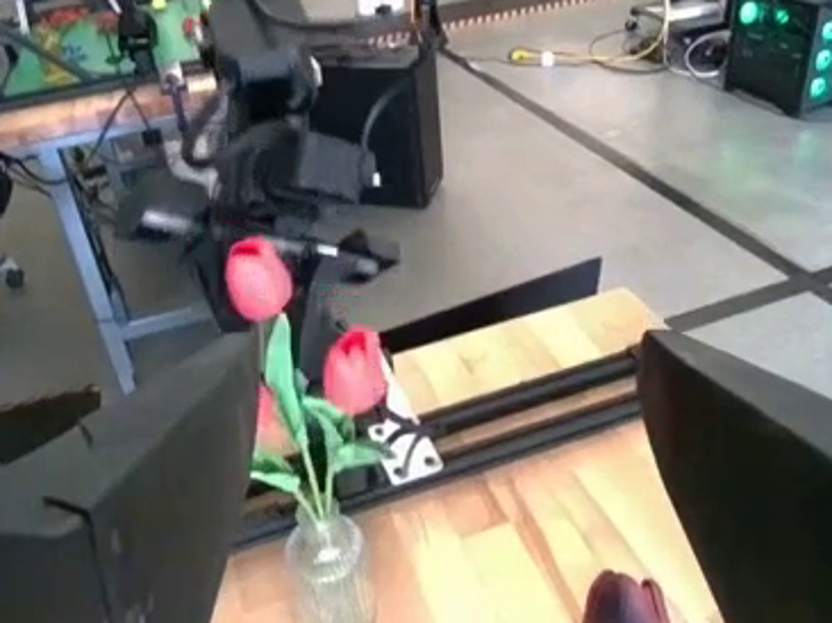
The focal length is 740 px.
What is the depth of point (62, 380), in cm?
208.2
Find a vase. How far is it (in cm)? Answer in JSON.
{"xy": [323, 544], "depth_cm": 53.9}
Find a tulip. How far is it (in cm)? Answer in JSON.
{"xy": [260, 276], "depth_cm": 45.3}
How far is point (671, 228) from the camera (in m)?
2.498
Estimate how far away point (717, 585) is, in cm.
8.6
